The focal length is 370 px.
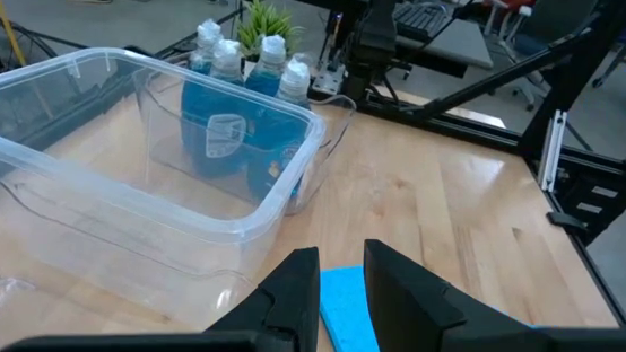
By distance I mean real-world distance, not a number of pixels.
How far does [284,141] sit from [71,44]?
309.0cm

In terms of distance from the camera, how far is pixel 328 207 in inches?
18.93

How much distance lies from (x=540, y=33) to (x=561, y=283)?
129.35 inches

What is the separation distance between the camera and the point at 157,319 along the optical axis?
1.007 feet

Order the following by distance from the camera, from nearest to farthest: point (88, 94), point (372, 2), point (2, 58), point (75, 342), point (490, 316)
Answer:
point (75, 342), point (490, 316), point (88, 94), point (372, 2), point (2, 58)

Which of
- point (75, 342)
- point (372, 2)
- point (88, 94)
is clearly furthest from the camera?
point (372, 2)

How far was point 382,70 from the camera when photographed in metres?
0.712

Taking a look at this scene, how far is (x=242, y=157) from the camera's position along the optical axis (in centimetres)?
42.8

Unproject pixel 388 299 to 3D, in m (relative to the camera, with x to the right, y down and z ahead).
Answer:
(0.017, 0.028, 0.082)

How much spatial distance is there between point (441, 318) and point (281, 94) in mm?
357

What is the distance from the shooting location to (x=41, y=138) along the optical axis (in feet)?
1.078

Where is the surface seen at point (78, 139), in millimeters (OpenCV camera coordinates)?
(-242, -38, 370)

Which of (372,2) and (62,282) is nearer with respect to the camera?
(62,282)

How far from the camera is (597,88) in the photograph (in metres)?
4.394

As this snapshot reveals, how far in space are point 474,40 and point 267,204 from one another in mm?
1213

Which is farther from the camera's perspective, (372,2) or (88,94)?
(372,2)

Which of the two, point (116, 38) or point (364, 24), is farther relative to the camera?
point (116, 38)

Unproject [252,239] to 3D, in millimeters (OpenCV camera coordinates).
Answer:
(-39, 42, 235)

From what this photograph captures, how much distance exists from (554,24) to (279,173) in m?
3.393

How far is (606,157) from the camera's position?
75.8 centimetres

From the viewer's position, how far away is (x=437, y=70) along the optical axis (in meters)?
1.062

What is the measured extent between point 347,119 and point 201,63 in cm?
33.1

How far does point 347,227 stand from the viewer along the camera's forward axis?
18.02 inches
